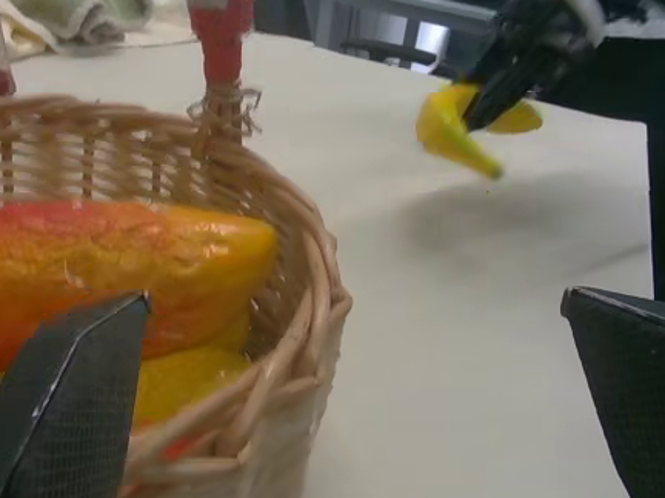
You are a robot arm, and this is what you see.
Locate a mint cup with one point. I don't see the mint cup anywhere in the frame.
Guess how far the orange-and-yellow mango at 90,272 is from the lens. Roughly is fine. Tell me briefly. The camera is separated from the orange-and-yellow mango at 90,272 by 0.19 m.
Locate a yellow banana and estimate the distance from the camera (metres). 462,128, 0.41 m
